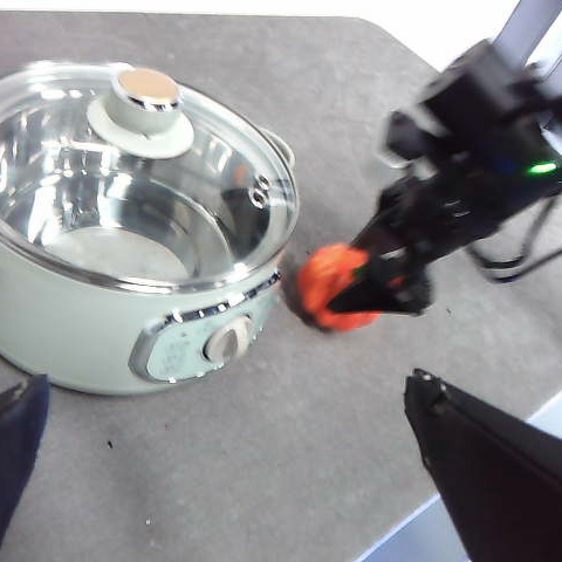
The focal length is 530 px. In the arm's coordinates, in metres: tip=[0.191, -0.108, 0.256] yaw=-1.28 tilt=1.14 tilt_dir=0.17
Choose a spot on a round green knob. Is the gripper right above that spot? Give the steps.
Round green knob: at (150, 96)
Going straight down, the gripper lands: below the picture
Gap right in the picture ≈ -0.036 m
Gap up in the picture ≈ 0.242 m
Picture right, in the arm's axes = (cos(yaw), sin(yaw)) = (cos(-1.28), sin(-1.28)) = (0.287, -0.958)
Picture up, in the arm's axes = (-sin(yaw), cos(yaw)) = (0.958, 0.287)
Move = gap right × picture right + gap up × picture up = -0.036 × (0.287, -0.958) + 0.242 × (0.958, 0.287) = (0.222, 0.104) m
Target = tip + move = (0.191, -0.108) + (0.222, 0.104) = (0.413, -0.004) m
Length of the move = √(0.222² + 0.104²) = 0.245 m
Lined up (within 0.02 m)? 0.245 ≥ 0.02, so no
